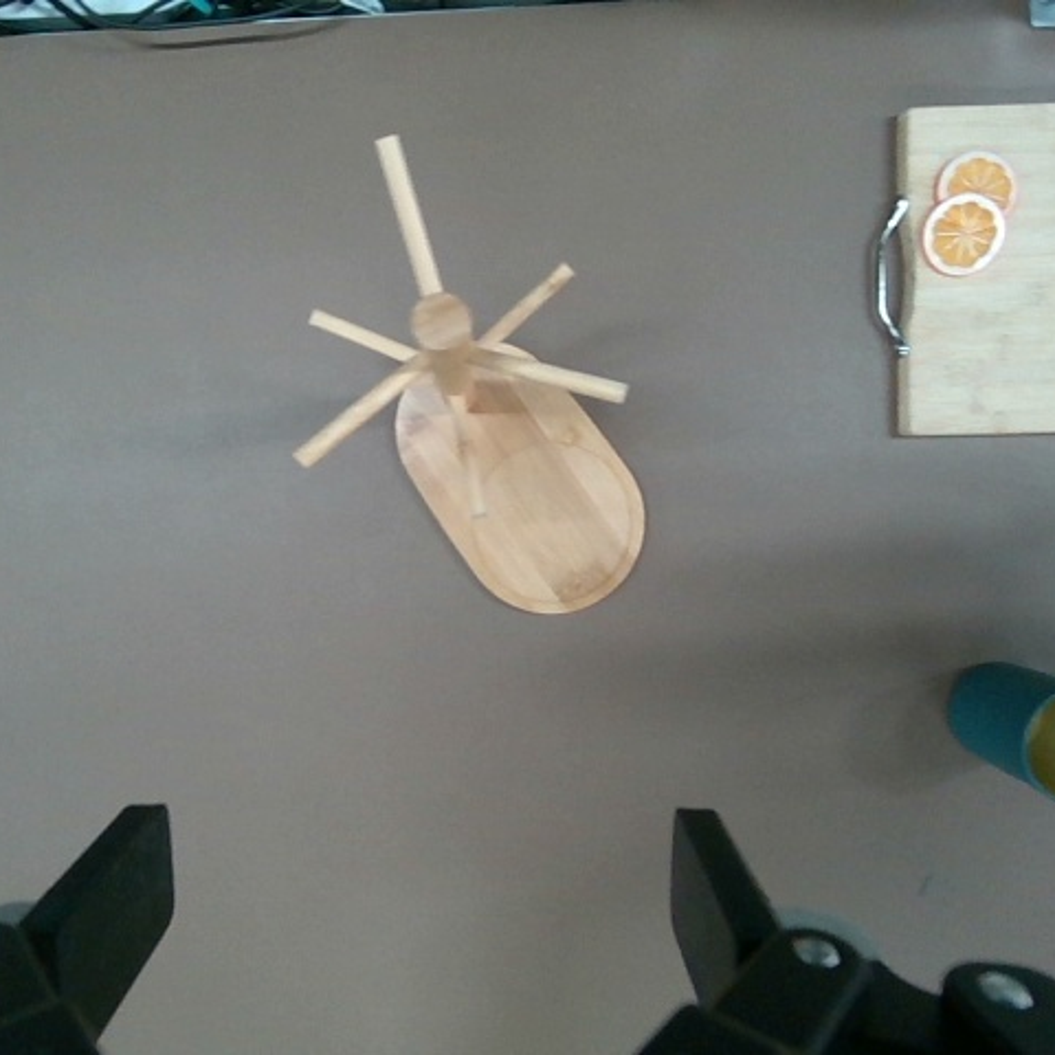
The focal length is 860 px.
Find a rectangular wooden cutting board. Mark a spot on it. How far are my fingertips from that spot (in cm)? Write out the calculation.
Where the fingertips would meet: pixel (421, 858), depth ≈ 16.4 cm
Rectangular wooden cutting board: pixel (998, 335), depth ≈ 62.4 cm
Forward = object depth - fingertip depth = 62.4 - 16.4 = 46.0 cm
Right of the fingertips ≈ 39.7 cm
Down from the fingertips ≈ -21.1 cm
Straight-line distance = √(forward² + right² + down²) = √(46.0² + 39.7² + (-21.1)²) = 64.3 cm
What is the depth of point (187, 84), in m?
0.628
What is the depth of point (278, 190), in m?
0.633
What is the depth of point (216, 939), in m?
0.664
